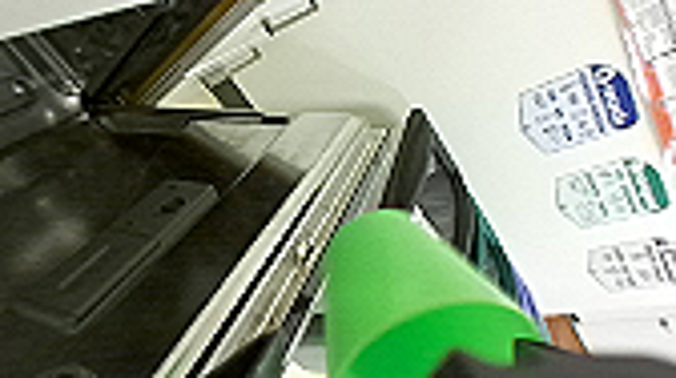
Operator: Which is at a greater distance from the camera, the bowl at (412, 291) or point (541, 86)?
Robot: point (541, 86)
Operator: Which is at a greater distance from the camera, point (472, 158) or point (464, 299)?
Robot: point (472, 158)
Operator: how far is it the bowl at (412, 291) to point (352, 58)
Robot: about 98.8 centimetres
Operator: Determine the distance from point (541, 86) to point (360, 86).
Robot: about 48.0 centimetres
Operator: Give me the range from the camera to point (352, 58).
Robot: about 105.0 centimetres
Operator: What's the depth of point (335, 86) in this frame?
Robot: about 112.1 centimetres
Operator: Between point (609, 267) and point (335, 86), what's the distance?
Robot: about 101.6 centimetres
